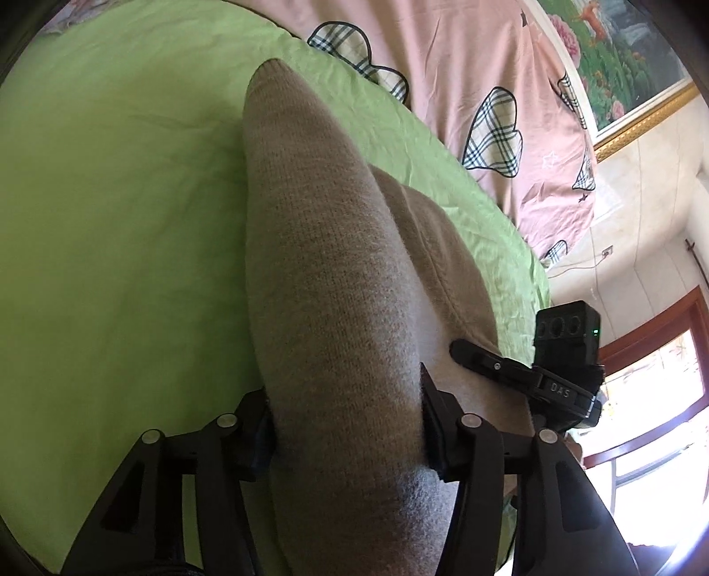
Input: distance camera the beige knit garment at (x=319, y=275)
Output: It's 3.6 in away.
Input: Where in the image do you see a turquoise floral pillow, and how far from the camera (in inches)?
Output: I can't answer that: there isn't a turquoise floral pillow in the photo.
